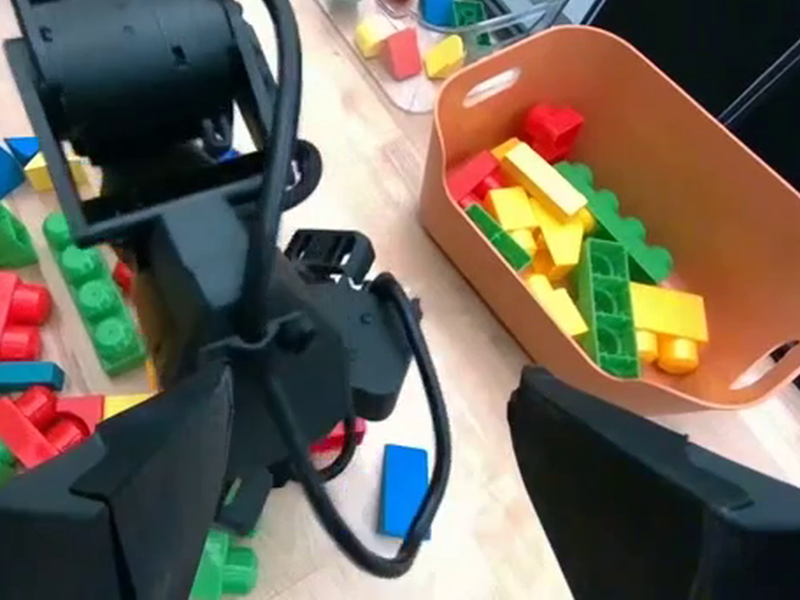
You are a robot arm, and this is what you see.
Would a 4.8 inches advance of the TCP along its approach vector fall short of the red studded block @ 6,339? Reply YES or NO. YES.
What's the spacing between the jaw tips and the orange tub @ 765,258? 17.0 inches.
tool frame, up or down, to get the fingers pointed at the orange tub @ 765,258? Down.
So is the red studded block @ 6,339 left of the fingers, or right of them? Left.
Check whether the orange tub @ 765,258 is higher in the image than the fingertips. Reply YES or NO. YES.
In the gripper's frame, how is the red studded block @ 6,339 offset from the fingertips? Left by 8.7 inches, down by 4.3 inches, forward by 9.6 inches.
